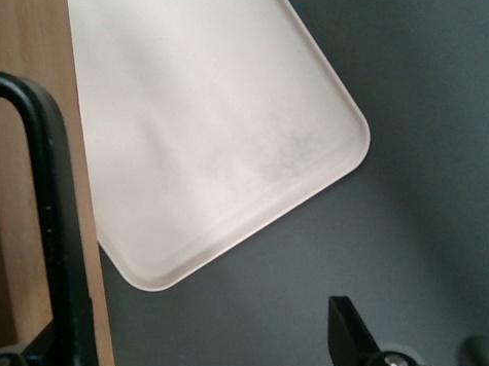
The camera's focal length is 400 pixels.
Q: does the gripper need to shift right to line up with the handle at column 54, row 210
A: no
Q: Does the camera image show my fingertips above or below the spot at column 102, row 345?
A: above
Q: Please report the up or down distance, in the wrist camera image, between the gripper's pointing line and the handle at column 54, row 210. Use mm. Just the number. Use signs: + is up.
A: 48
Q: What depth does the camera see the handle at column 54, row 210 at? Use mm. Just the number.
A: 107
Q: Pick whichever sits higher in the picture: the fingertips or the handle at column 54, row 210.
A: the handle at column 54, row 210
